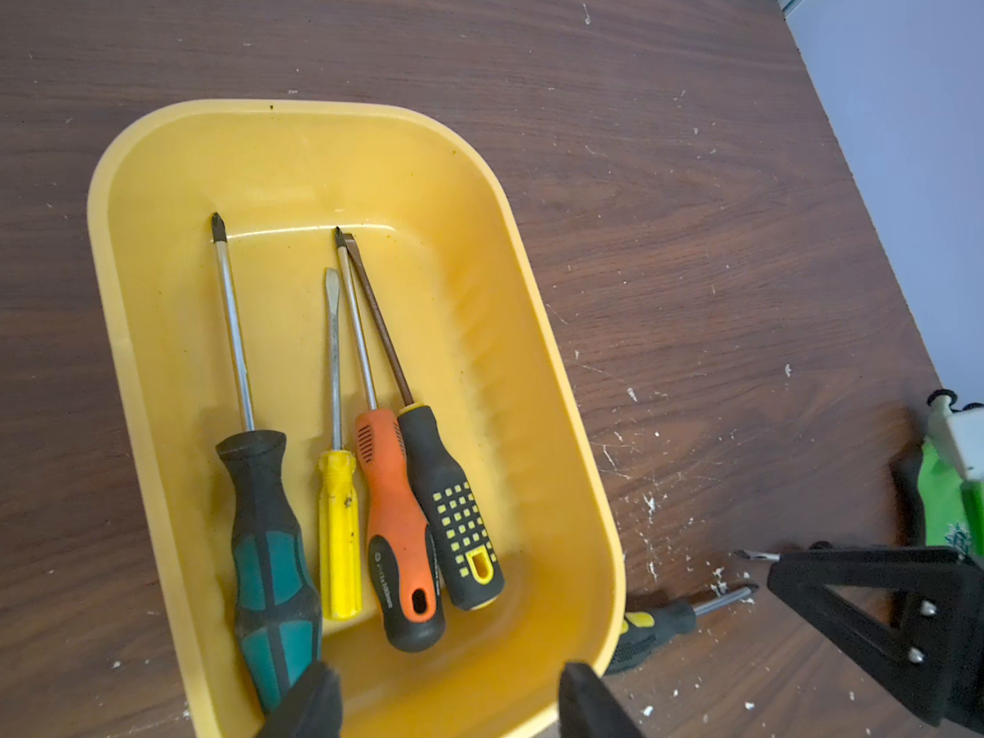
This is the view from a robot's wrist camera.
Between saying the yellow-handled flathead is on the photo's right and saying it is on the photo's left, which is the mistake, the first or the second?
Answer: the first
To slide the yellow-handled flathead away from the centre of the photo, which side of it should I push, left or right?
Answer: right
